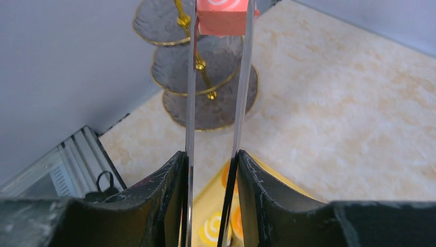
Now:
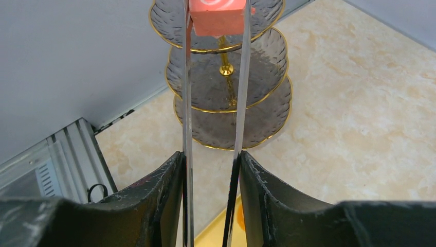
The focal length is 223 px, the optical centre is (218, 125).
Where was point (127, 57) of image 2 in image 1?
[120, 69]
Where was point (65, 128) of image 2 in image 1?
[72, 136]
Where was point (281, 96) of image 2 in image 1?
[251, 84]
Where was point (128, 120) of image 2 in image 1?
[126, 122]
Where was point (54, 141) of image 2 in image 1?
[63, 147]
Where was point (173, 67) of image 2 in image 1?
[157, 67]
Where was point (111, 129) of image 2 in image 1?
[112, 131]
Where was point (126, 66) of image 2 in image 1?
[120, 76]
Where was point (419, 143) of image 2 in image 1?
[367, 106]
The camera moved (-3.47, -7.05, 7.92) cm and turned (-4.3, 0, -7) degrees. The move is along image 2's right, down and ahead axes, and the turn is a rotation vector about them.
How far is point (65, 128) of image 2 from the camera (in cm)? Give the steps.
Match in image 1: (72, 136)
Lens distortion: small
Corrected for the turn = (72, 136) rotated by (4.3, 0, 7) degrees = (72, 101)
Disparity in y = 101 − 128 = -27 px
Pixels from centre = 101 − 125 = -24 px
Depth = (focal length × move down − pixels from centre × move ahead) / disparity = (223 × (-7.05) − (-24) × 7.92) / (-27) = (-1572.15 − (-190.08)) / (-27) = -1382.07 / (-27) = 51.2 cm
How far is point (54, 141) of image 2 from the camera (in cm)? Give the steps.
Match in image 1: (63, 147)
Lens distortion: small
Corrected for the turn = (63, 147) rotated by (4.3, 0, 7) degrees = (63, 111)
Disparity in y = 111 − 141 = -30 px
Pixels from centre = 111 − 125 = -14 px
Depth = (focal length × move down − pixels from centre × move ahead) / disparity = (223 × (-7.05) − (-14) × 7.92) / (-30) = (-1572.15 − (-110.88)) / (-30) = -1461.27 / (-30) = 48.7 cm
